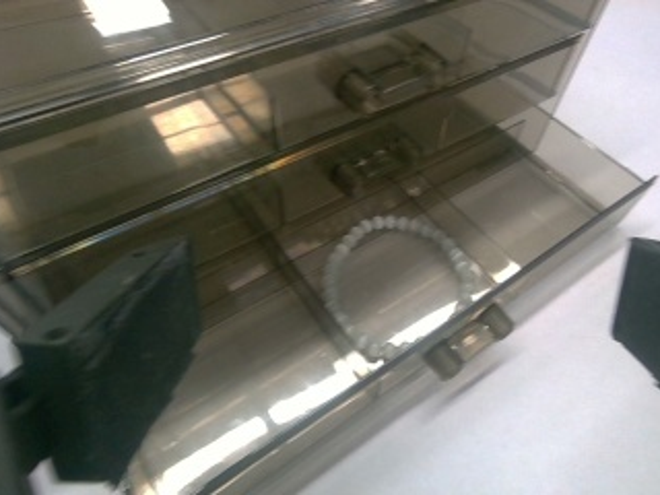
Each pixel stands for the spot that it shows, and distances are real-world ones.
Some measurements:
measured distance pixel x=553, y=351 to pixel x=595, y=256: 57 millimeters.
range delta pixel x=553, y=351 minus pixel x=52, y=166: 73 millimeters.
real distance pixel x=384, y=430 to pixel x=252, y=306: 67 millimeters.
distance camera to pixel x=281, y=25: 111 millimeters.
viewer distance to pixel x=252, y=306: 176 millimeters.
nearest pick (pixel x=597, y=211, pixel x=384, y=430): Pixel x=384, y=430.
